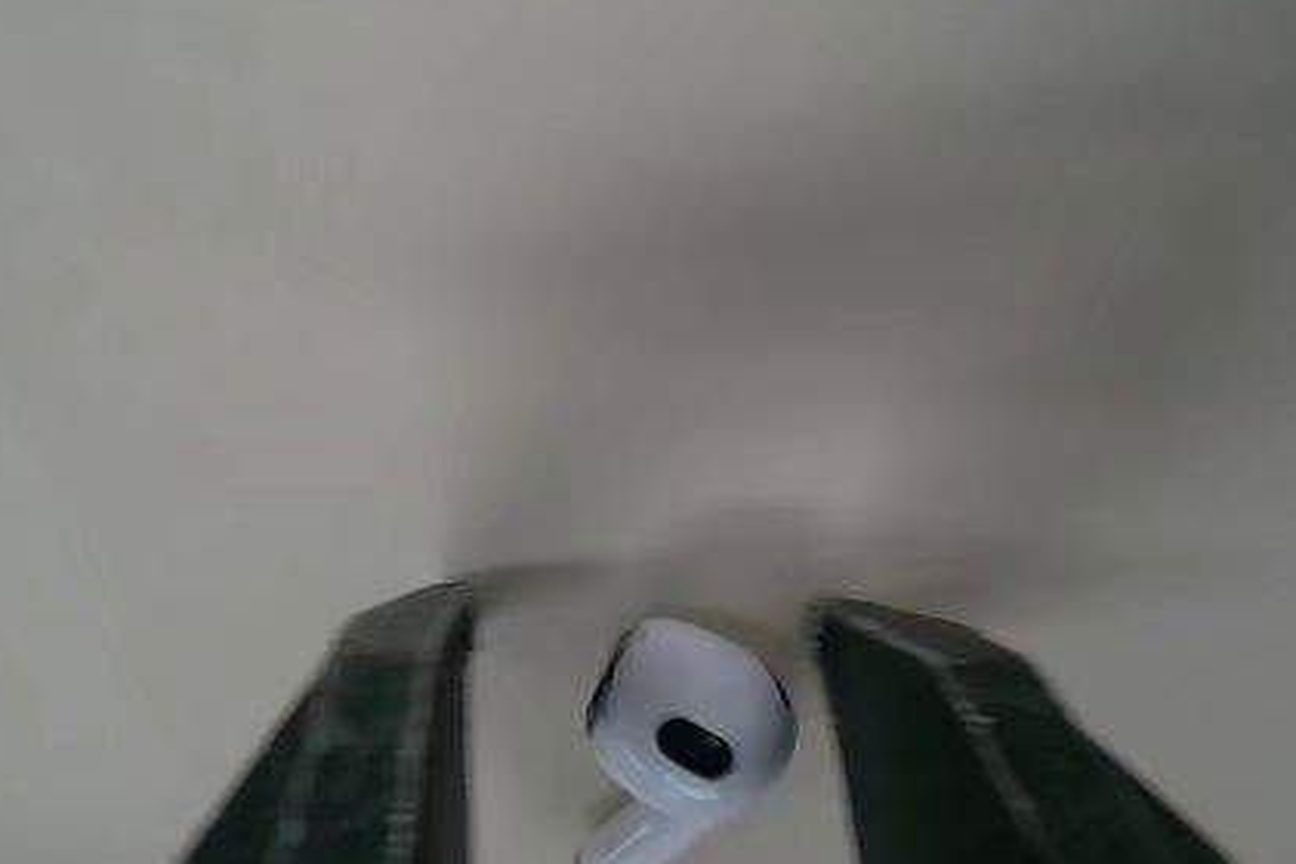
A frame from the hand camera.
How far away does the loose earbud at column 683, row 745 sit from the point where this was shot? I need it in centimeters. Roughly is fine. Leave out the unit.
11
